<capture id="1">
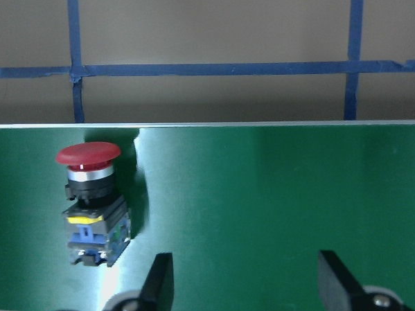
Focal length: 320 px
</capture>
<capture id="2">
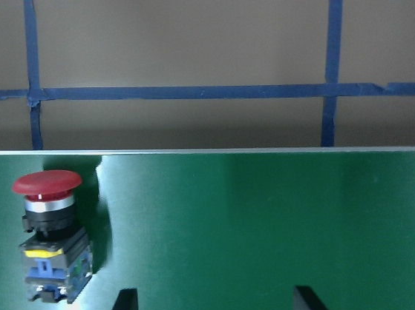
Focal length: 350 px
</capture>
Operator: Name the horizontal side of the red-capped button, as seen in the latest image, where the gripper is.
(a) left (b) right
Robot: (b)
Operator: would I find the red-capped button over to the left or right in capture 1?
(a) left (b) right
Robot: (a)
